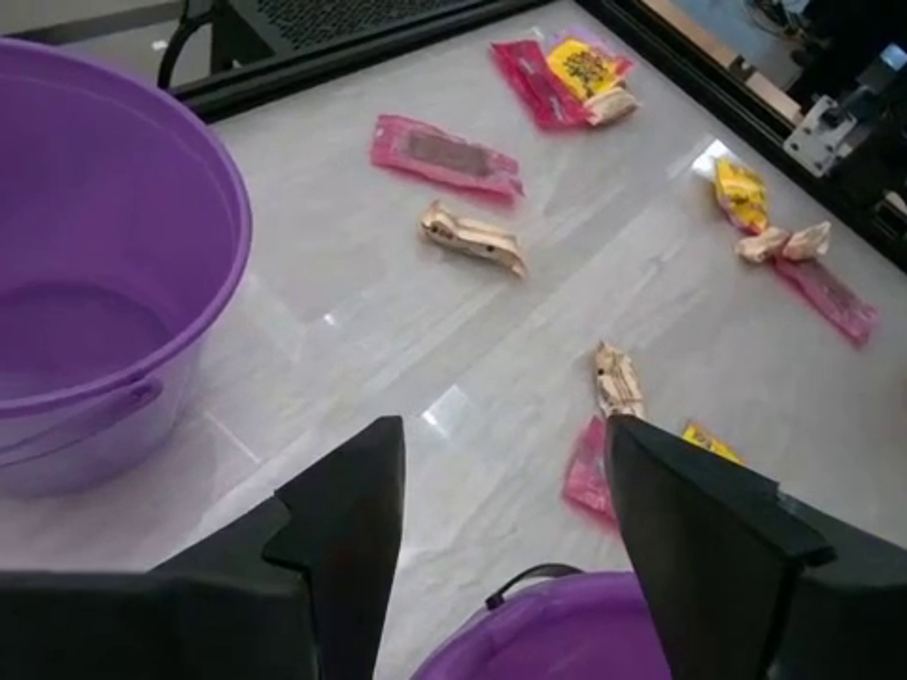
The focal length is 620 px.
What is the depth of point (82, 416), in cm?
16.6
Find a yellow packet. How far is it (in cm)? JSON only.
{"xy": [739, 186], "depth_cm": 55.1}
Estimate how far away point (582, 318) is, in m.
0.411
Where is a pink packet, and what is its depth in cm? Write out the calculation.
Pixel: (416, 150)
Edges: (374, 136), (518, 176)
Span in pixels = √((518 − 374)² + (176 − 136)²) = 149 px
Real span ≈ 11.1 cm
Depth = focal length × real span ÷ span in pixels = 620 × 11.1 ÷ 149 = 46.2 cm
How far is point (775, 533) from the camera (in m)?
0.064
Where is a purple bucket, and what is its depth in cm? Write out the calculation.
Pixel: (48, 208)
Edges: (45, 48), (45, 493)
Span in pixels = 493 − 48 = 445 px
Real span ≈ 16.7 cm
Depth = focal length × real span ÷ span in pixels = 620 × 16.7 ÷ 445 = 23.3 cm
